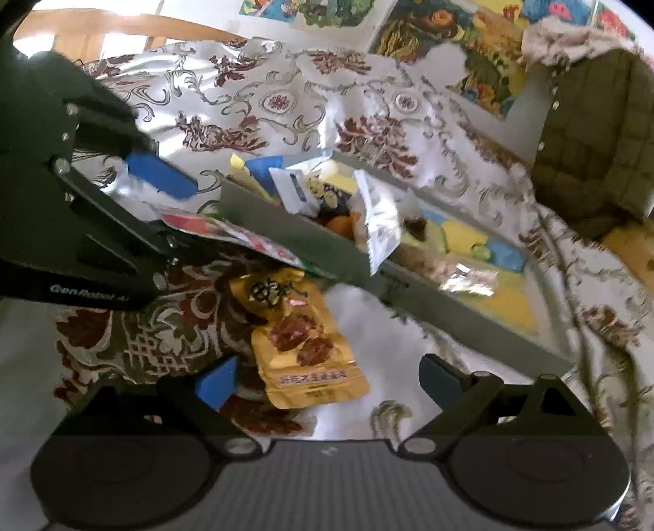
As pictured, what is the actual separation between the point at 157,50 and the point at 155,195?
0.521 meters

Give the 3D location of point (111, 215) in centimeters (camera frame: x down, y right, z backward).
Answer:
(-1.9, -7.7, -8.9)

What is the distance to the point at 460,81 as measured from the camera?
0.832 metres

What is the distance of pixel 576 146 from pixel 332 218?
2.350ft

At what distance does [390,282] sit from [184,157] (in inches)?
9.29

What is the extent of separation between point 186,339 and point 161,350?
0.054 ft

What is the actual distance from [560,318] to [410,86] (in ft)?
1.928

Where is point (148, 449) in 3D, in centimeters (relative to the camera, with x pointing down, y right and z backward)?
(3.5, -3.5, -4.4)

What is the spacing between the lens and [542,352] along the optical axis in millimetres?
192

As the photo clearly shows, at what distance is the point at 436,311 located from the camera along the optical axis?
212mm

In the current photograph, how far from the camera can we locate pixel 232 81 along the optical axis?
1.627 ft

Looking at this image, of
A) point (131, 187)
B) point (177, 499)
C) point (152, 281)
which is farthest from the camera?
point (131, 187)

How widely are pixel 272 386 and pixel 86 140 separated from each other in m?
0.152

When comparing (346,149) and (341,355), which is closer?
(341,355)

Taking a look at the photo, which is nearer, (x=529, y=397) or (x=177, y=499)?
(x=177, y=499)

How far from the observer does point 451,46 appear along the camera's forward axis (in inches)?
30.51

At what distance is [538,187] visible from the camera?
24.76 inches

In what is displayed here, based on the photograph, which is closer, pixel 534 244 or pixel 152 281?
pixel 152 281

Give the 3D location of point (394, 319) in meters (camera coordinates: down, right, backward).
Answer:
(0.036, 0.046, -0.201)

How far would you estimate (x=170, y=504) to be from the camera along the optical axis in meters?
0.033

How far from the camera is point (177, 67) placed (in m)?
0.403

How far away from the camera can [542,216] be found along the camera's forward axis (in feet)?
1.762

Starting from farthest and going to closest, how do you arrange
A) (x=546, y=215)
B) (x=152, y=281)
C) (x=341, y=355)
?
(x=546, y=215), (x=341, y=355), (x=152, y=281)
